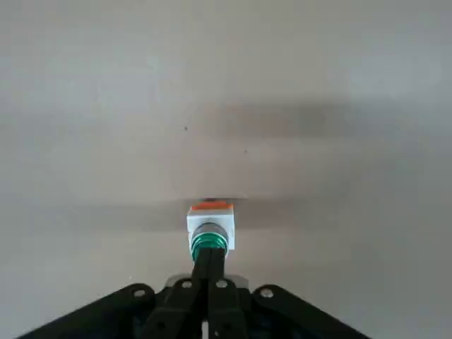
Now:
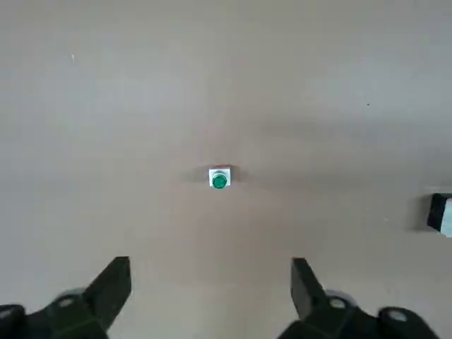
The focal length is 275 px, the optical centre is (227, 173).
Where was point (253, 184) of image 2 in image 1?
[278, 234]
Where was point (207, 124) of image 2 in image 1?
[186, 114]
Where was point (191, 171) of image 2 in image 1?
[154, 209]
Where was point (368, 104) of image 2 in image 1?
out of view
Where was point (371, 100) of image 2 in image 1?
out of view
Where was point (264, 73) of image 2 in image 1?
out of view
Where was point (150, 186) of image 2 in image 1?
[76, 239]
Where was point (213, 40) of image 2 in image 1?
out of view
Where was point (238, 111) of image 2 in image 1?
[250, 87]
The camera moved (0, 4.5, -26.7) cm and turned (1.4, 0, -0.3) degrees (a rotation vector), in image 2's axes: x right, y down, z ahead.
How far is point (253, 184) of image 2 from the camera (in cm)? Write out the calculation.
In image 1: (278, 234)
Lens distortion: small
Corrected for the turn = (278, 234) rotated by (-1.4, 0, 0.3) degrees = (278, 241)
Disparity in y = 241 - 184 = 57 px
Pixels from centre = 241 - 173 = 68 px
Depth = (focal length × move down - pixels from centre × move ahead) / disparity = (275 × 4.5 - 68 × (-26.7)) / 57 = (1237.5 - (-1815.6)) / 57 = 3053.1 / 57 = 53.6 cm
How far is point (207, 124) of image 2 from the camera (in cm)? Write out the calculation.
In image 1: (186, 114)
Lens distortion: small
Corrected for the turn = (186, 114) rotated by (-1.4, 0, 0.3) degrees = (186, 121)
Disparity in x = 186 - 207 = -21 px
Pixels from centre = 186 - 227 = -41 px
Depth = (focal length × move right - pixels from centre × move ahead) / disparity = (275 × 0 - (-41) × (-26.7)) / (-21) = (0 - 1094.7) / (-21) = -1094.7 / (-21) = 52.1 cm
